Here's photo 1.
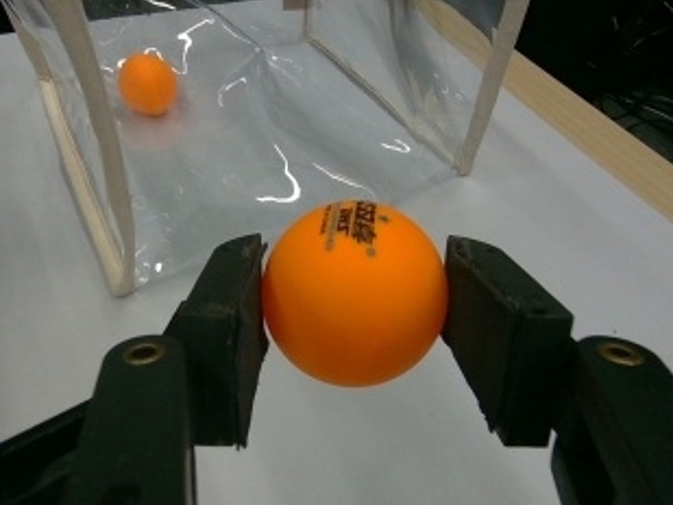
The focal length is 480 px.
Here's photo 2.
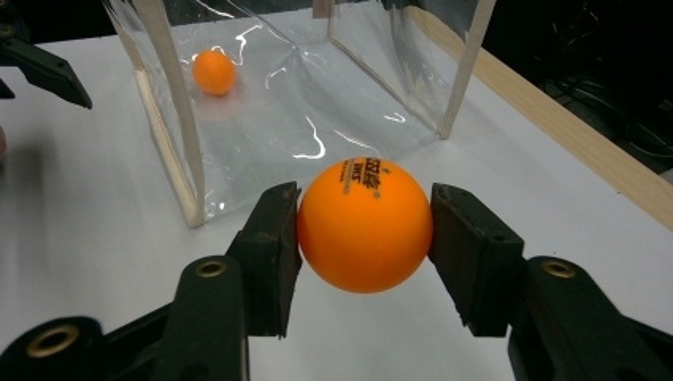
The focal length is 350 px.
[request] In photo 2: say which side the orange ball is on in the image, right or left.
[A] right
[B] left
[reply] [B]
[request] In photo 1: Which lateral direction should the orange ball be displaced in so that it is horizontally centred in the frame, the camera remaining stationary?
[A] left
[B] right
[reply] [B]
